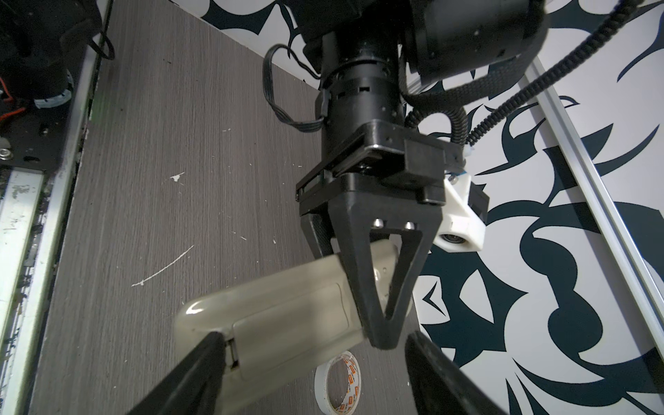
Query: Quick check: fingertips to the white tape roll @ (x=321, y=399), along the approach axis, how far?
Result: 143 mm
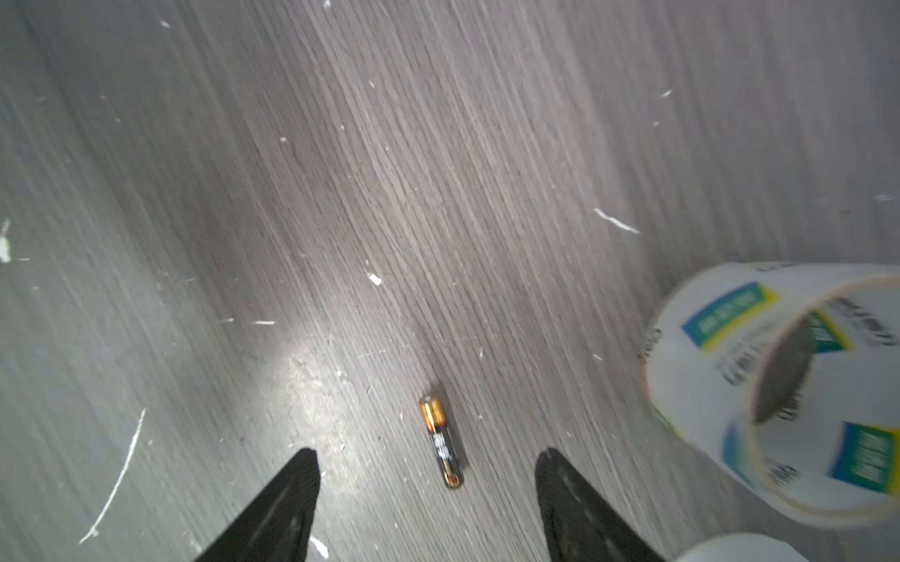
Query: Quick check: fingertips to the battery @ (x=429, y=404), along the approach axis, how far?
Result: 48 mm
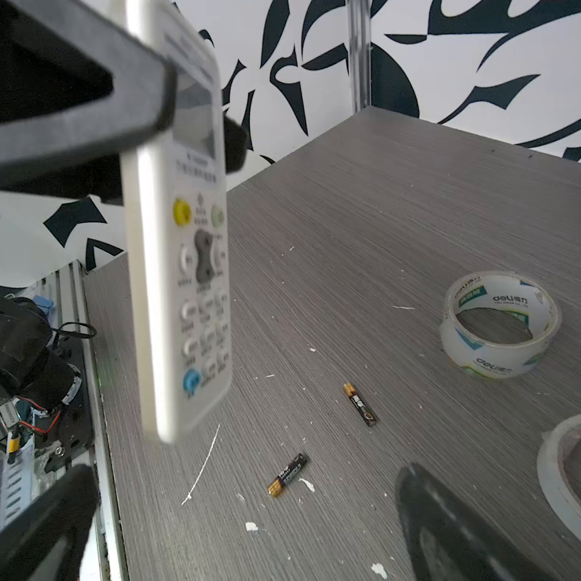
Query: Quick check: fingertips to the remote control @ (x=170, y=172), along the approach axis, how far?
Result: 39 mm
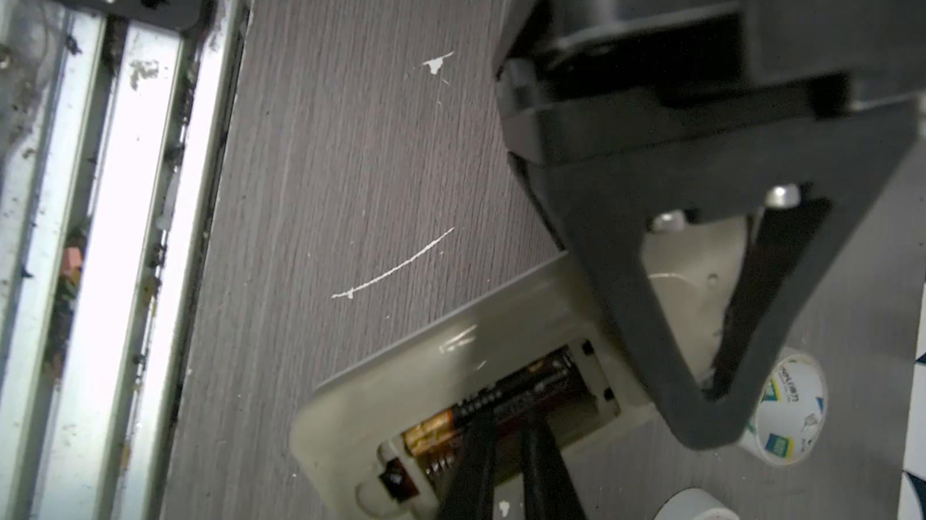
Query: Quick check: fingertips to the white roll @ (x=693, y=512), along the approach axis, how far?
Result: 110 mm
